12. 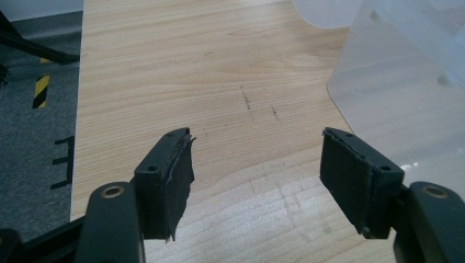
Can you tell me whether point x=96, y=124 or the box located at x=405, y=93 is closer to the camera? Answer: The box located at x=405, y=93.
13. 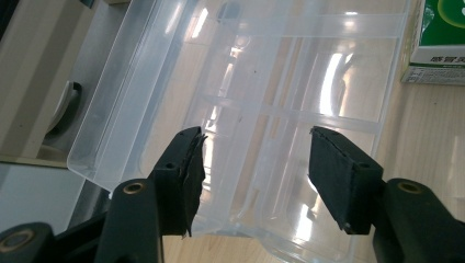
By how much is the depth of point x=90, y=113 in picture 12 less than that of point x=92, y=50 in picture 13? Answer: 58.4 inches.
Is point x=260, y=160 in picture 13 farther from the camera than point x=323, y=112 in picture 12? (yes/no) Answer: Yes.
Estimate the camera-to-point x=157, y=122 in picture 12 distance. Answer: 8.2 inches.
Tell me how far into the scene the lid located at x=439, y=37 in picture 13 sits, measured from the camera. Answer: 8.3 inches.
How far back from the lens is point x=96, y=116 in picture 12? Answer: 8.3 inches.
